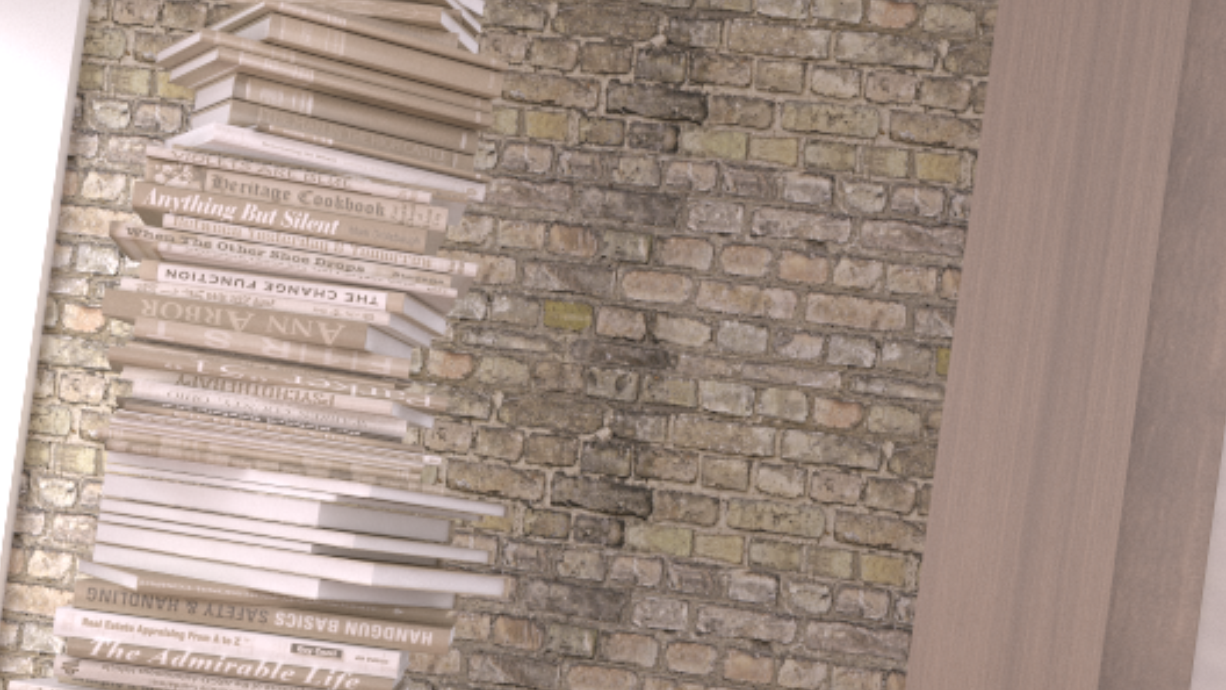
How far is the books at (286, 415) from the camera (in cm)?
303.3
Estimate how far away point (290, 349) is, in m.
3.016
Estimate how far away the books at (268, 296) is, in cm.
304.0
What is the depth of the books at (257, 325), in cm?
303.5
